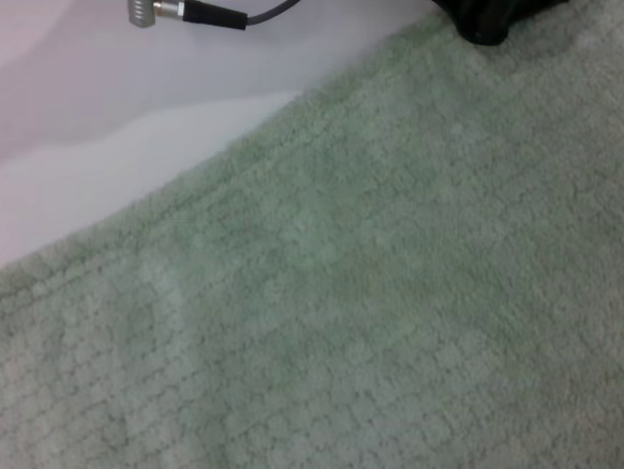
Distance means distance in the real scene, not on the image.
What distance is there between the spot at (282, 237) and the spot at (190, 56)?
10.9 cm
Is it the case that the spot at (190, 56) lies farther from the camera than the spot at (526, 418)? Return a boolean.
True
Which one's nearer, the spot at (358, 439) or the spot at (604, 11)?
The spot at (358, 439)
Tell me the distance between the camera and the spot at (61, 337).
24.6 cm
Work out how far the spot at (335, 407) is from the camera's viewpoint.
21.3 cm
